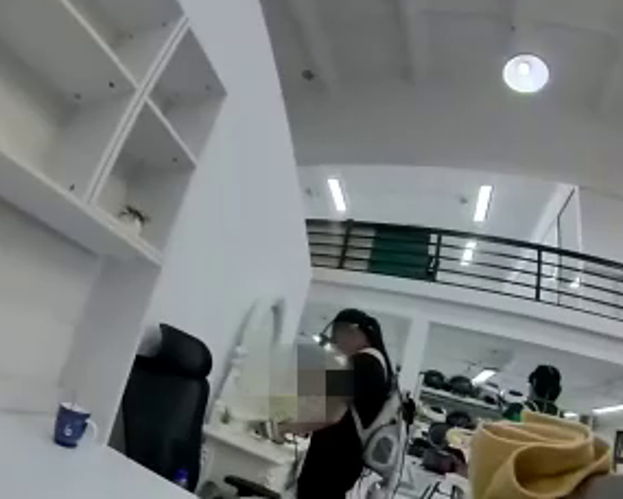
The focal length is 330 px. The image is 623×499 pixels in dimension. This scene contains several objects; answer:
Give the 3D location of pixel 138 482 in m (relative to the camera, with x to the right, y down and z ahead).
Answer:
(-0.349, 0.495, 0.518)

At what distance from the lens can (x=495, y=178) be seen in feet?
15.960

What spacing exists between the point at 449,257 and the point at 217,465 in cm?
418.8

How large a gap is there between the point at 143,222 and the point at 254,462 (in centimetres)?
107.0

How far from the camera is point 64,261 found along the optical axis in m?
0.743

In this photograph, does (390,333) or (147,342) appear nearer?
(147,342)

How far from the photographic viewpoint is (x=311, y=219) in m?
5.355

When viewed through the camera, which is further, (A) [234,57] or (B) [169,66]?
(A) [234,57]

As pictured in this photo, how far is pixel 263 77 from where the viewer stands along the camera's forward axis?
5.950ft

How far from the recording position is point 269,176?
1972mm

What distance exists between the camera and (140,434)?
0.855 meters

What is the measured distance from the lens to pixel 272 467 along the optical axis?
1.157m

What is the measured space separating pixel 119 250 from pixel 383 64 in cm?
465.4

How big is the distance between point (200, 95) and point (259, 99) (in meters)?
0.767

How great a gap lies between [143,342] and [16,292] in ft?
1.583

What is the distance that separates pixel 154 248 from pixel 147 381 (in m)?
0.510

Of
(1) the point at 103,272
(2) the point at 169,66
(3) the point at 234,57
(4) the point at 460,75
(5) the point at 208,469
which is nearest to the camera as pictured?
(1) the point at 103,272

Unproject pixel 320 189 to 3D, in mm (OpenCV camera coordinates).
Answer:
(152, -968, 5532)

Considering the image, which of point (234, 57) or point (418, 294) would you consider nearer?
point (234, 57)

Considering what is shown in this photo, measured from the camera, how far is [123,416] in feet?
2.663

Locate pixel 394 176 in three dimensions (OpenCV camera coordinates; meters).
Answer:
(1.251, -1.103, 5.207)

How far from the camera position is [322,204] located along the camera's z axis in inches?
215.63

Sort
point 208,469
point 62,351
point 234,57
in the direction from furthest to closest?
point 234,57 → point 208,469 → point 62,351
